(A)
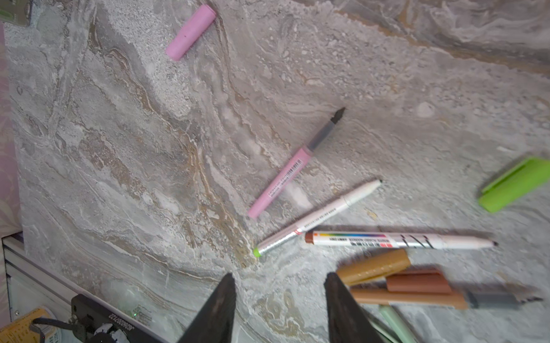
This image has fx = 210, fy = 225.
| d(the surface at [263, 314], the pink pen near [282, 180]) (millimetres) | 141 |
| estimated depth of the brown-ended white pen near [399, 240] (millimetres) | 158 |
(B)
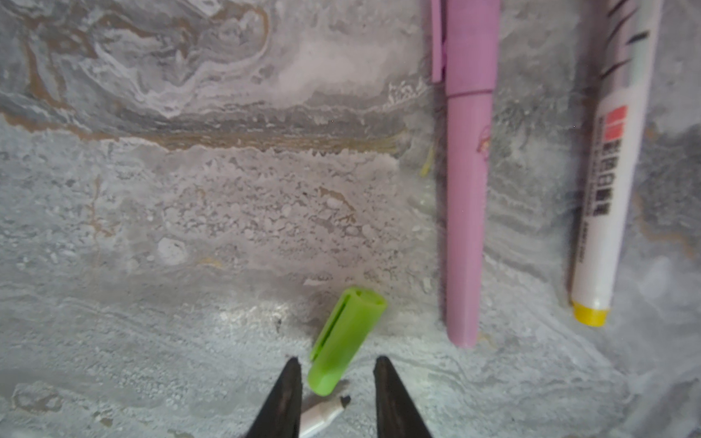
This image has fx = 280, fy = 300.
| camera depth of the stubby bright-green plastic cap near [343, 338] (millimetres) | 98 |
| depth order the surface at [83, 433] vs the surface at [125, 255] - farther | surface at [83, 433] |
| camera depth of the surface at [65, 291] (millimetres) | 101 |
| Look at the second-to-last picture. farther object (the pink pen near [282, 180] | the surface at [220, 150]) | surface at [220, 150] |
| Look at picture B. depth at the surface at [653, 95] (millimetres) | 91 |
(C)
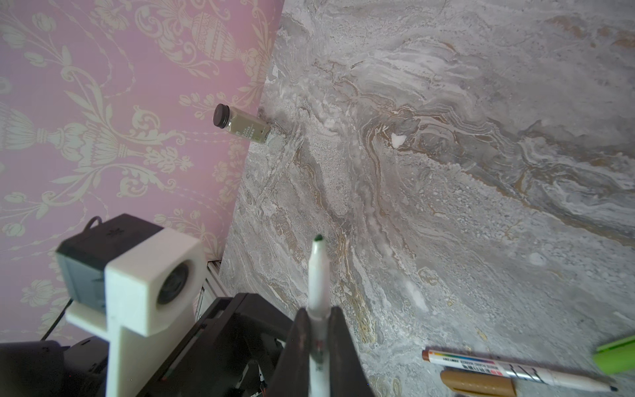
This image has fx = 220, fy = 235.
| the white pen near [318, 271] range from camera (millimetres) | 82 |
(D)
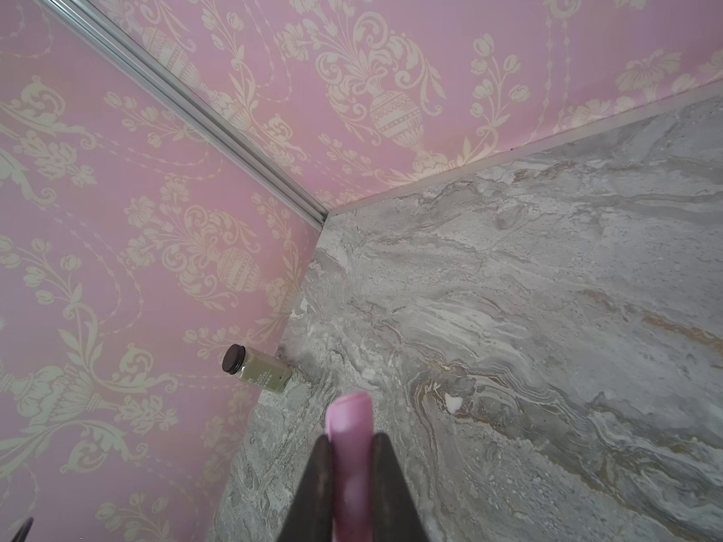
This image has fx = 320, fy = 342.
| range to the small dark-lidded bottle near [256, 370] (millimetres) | 509 |
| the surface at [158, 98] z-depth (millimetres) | 562 |
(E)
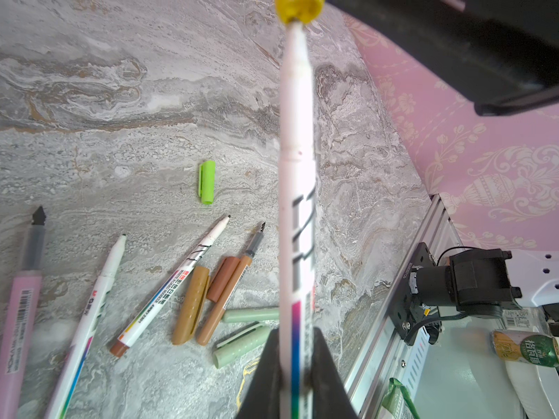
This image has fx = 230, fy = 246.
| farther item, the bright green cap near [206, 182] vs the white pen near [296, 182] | bright green cap |
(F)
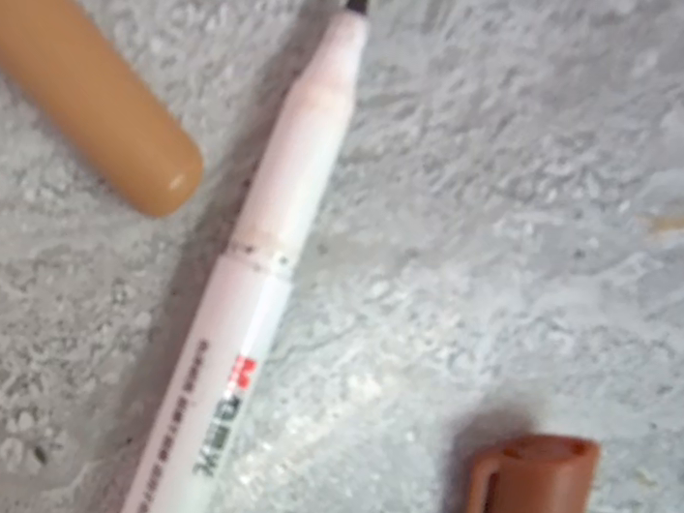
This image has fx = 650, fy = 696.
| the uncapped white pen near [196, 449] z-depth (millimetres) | 77 |
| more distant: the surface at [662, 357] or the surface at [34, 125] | surface at [662, 357] |
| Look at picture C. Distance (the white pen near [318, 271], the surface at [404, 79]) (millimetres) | 294 |
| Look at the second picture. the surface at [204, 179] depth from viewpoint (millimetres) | 92 |
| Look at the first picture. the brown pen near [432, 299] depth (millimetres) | 154 |
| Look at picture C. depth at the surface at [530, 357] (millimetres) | 189 |
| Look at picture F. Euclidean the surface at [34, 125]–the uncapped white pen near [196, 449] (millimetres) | 42 |
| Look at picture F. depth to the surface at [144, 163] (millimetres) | 75 |
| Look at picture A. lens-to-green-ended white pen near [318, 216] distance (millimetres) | 176 |
